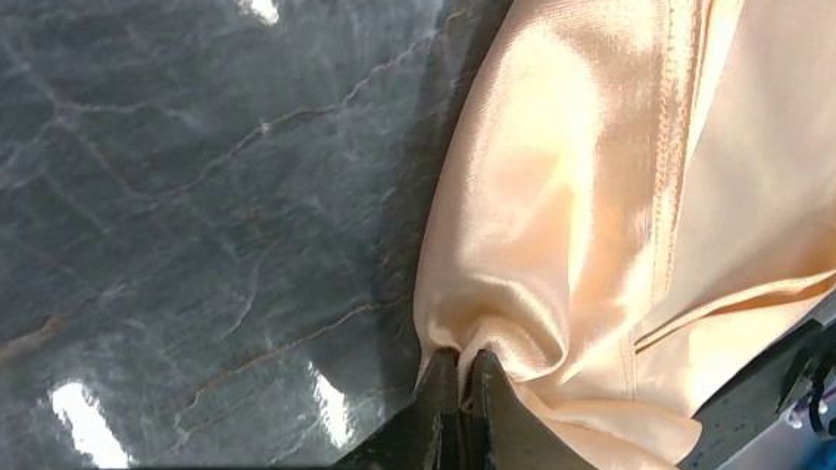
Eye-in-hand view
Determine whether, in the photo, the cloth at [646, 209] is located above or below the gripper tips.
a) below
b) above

b)

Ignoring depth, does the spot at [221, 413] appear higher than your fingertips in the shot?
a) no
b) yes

a)

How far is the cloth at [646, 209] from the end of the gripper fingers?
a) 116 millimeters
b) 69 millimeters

b)

